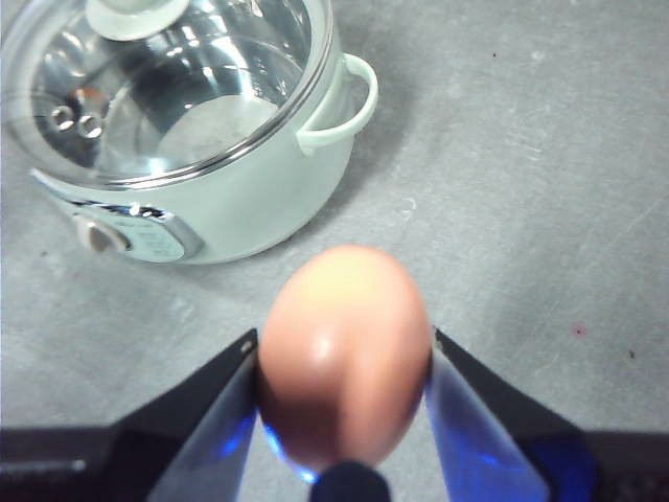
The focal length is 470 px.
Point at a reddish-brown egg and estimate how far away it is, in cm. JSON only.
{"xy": [345, 357], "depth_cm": 9.8}
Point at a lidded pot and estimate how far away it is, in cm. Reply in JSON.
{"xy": [189, 126], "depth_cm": 43.1}
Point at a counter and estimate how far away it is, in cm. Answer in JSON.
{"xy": [544, 209], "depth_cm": 39.0}
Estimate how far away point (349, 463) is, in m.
0.069
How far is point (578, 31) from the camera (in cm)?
46.1
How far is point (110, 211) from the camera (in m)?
0.301
